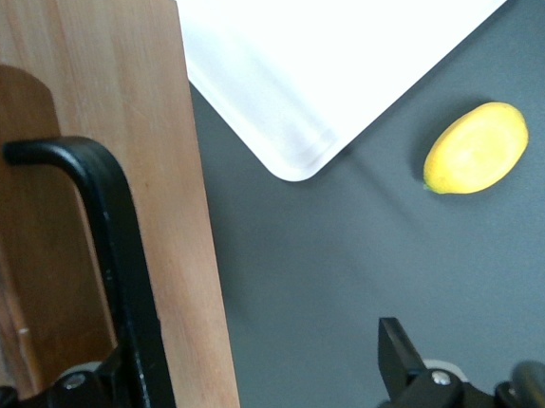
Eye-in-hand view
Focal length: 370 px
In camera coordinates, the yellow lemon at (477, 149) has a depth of 0.274 m.
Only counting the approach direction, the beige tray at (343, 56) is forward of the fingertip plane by 0.188 m.
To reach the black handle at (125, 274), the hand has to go left.
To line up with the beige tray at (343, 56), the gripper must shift right.
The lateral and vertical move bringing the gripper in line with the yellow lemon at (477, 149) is 0.150 m right and 0.074 m up.
